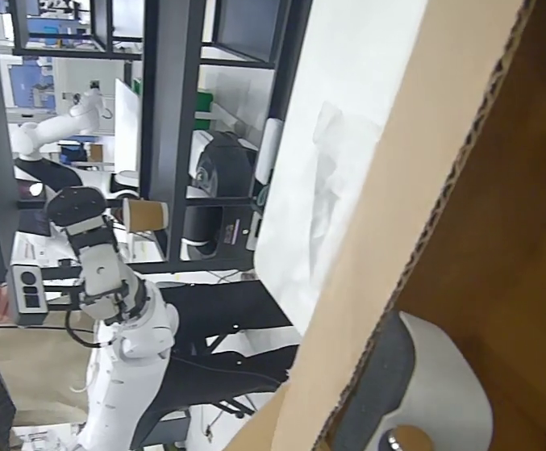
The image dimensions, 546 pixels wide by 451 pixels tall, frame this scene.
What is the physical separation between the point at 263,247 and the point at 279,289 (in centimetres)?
8.6

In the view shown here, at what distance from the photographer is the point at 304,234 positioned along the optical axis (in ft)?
1.82

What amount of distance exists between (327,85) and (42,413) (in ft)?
3.05

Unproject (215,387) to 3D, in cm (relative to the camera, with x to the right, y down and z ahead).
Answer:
(-16.5, 48.0, 105.2)

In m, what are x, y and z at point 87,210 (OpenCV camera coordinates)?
(-0.190, -0.013, 0.379)

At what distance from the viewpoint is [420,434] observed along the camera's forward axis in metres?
0.07

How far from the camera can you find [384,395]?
83 millimetres

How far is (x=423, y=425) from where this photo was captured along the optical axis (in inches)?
2.98

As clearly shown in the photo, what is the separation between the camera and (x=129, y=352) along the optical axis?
482 millimetres

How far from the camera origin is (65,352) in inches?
33.52

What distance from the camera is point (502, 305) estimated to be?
0.28 m

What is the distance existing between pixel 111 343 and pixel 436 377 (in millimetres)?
485

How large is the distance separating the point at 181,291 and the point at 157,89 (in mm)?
554

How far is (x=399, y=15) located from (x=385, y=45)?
27 millimetres

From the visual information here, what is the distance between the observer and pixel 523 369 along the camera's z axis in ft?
0.90

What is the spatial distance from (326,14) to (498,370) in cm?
42.1

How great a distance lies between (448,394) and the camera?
0.08 meters

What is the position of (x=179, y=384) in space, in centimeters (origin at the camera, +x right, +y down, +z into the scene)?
(-25.1, 43.8, 96.5)
